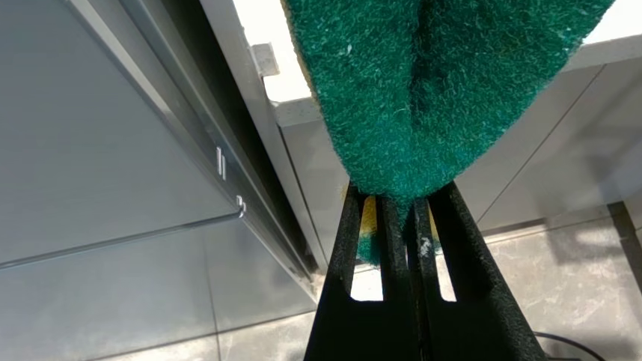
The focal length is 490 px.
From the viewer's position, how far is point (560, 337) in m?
0.939

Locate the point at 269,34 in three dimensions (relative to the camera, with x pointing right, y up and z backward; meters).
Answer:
(-0.035, 0.102, -0.341)

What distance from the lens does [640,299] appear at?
0.952m

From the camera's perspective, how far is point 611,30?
1.186ft

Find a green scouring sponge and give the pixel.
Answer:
(448,31)

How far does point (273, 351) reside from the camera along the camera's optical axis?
107.0 centimetres

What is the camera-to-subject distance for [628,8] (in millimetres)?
367

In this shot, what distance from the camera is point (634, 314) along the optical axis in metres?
0.944

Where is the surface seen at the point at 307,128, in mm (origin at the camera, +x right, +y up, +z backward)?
(-11, 45, -424)

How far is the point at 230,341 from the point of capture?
1082 mm

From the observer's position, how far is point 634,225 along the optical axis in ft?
3.295
